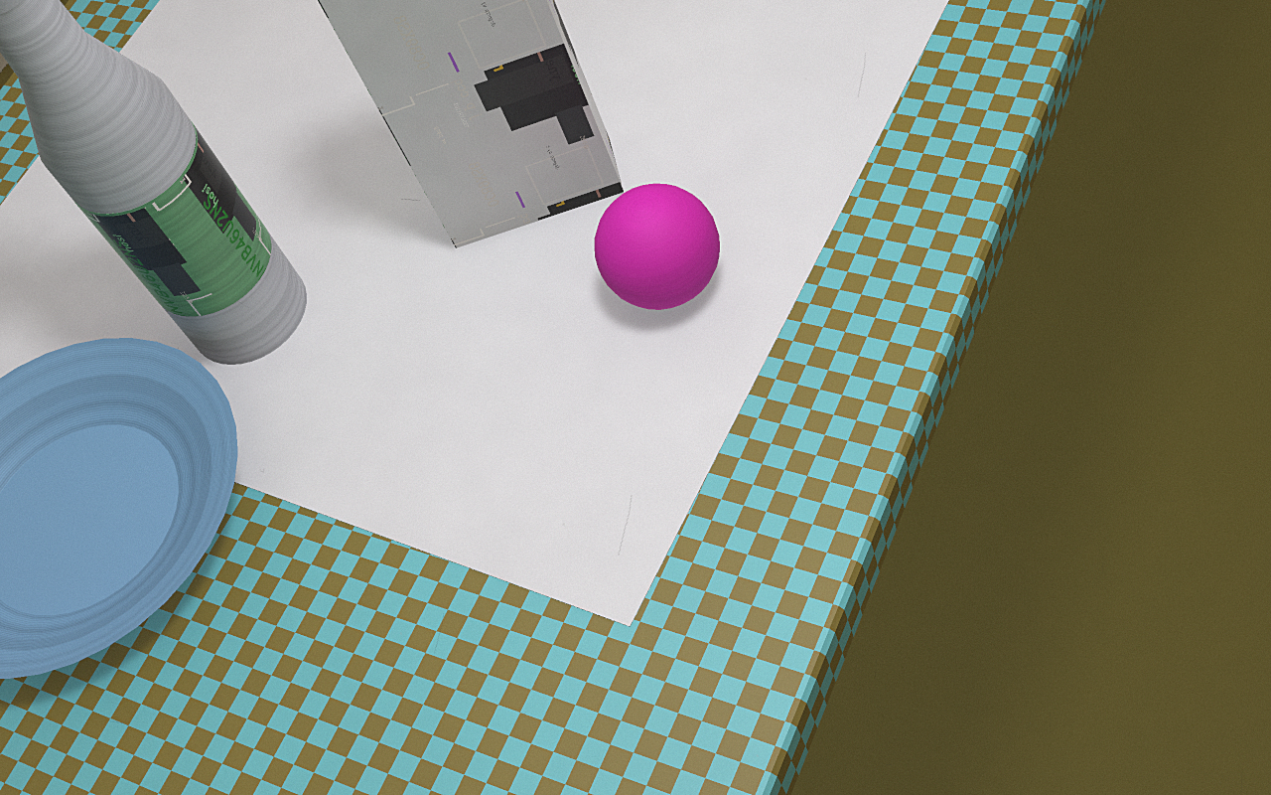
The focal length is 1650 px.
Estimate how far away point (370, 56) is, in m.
0.682
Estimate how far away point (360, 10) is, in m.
0.663
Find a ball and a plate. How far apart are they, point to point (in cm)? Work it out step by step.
Ball: pixel (656, 246), depth ≈ 69.2 cm
Plate: pixel (103, 493), depth ≈ 75.5 cm
Difference in the image plane ≈ 27.4 cm
Depth difference = 75.5 - 69.2 = 6.3 cm
Total distance = sqrt(difference in the image plane^2 + depth difference^2) = sqrt(27.4^2 + 6.3^2) = 28.1 cm
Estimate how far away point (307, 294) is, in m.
0.795
